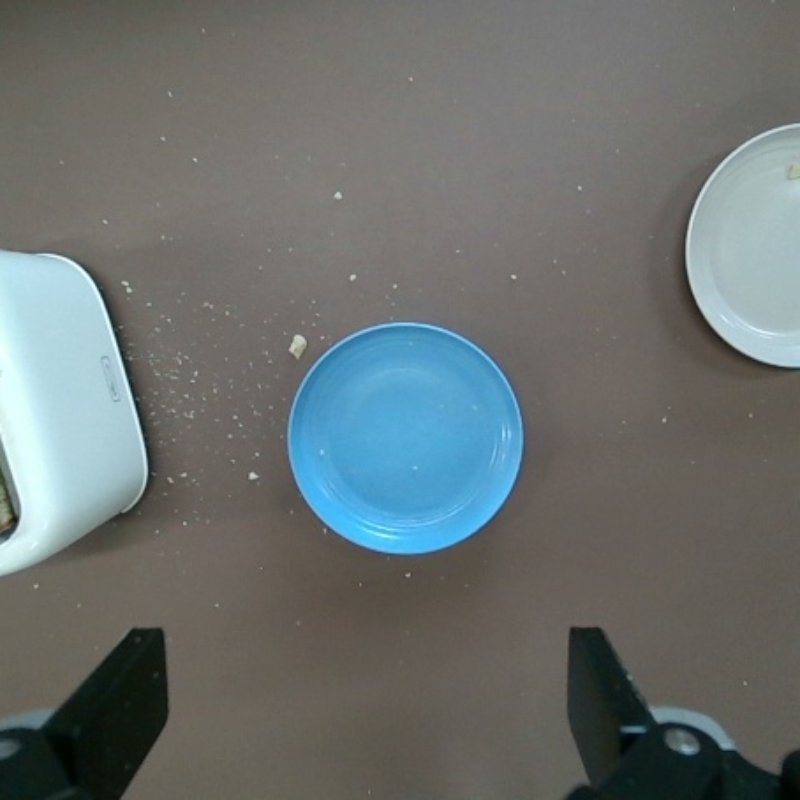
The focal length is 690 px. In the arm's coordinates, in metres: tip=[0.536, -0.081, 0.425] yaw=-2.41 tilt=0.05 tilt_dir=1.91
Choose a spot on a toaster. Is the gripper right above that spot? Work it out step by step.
Toaster: pixel (25, 316)
Where the gripper would land: (411, 388)
Gap right in the image ≈ -0.256 m
Gap up in the image ≈ 0.071 m
Image right, in the arm's axes = (cos(yaw), sin(yaw)) = (cos(-2.41), sin(-2.41)) = (-0.744, -0.668)
Image up, in the arm's axes = (-sin(yaw), cos(yaw)) = (0.668, -0.744)
Move = gap right · image right + gap up · image up = -0.256 · (-0.744, -0.668) + 0.071 · (0.668, -0.744) = (0.238, 0.118) m
Target = tip + move = (0.536, -0.081) + (0.238, 0.118) = (0.774, 0.037) m
Length of the move = √(0.238² + 0.118²) = 0.266 m
Lined up (within 0.02 m)? 0.266 ≥ 0.02, so no
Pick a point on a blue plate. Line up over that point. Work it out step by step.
Blue plate: pixel (404, 420)
Where the gripper would land: (411, 388)
Gap right in the image ≈ -0.007 m
Gap up in the image ≈ -0.027 m
Image right, in the arm's axes = (cos(yaw), sin(yaw)) = (cos(-2.41), sin(-2.41)) = (-0.744, -0.668)
Image up, in the arm's axes = (-sin(yaw), cos(yaw)) = (0.668, -0.744)
Move = gap right · image right + gap up · image up = -0.007 · (-0.744, -0.668) + (-0.027) · (0.668, -0.744) = (-0.013, 0.025) m
Target = tip + move = (0.536, -0.081) + (-0.013, 0.025) = (0.523, -0.056) m
Length of the move = √((-0.013)² + 0.025²) = 0.028 m
Lined up before moving (within 0.02 m)? 0.028 ≥ 0.02, so no
